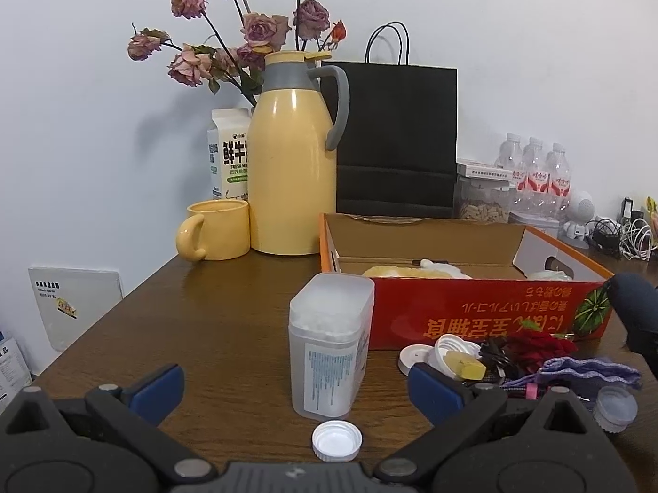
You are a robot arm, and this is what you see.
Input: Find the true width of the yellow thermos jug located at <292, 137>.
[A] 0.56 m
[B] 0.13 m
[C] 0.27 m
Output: B
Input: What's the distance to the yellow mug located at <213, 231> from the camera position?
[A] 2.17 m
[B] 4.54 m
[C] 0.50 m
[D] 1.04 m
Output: C
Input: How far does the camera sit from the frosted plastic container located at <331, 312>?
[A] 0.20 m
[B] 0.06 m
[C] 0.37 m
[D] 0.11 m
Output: A
